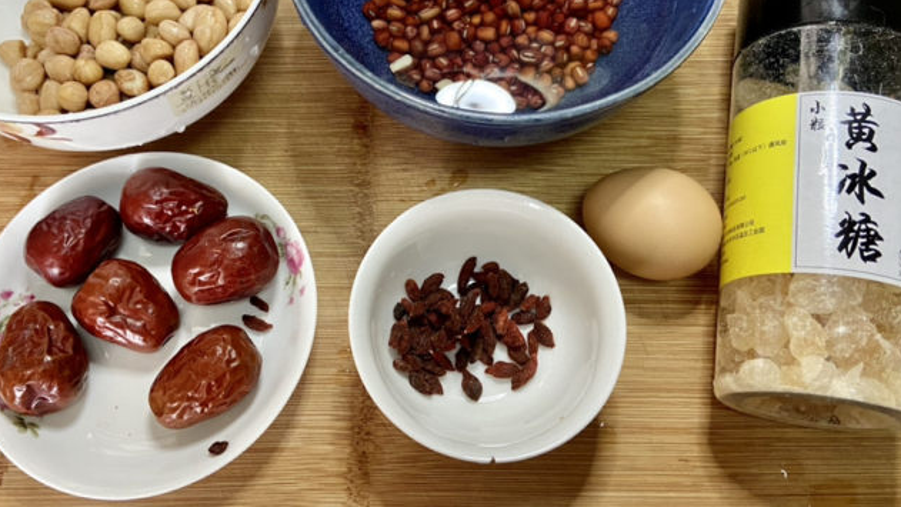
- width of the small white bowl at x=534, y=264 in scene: 10 centimetres.
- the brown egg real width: 4 centimetres.
